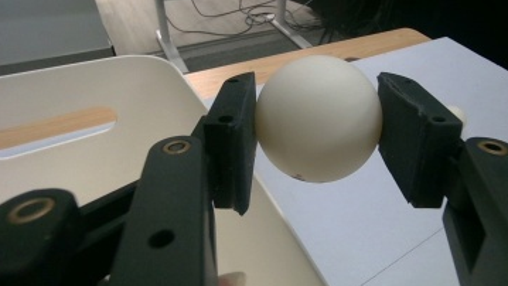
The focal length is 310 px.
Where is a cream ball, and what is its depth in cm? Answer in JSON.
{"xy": [319, 119], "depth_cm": 9.6}
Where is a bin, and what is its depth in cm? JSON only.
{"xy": [82, 96], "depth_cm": 21.6}
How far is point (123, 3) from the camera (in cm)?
219.3
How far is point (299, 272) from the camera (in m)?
0.133
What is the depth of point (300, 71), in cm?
10.1
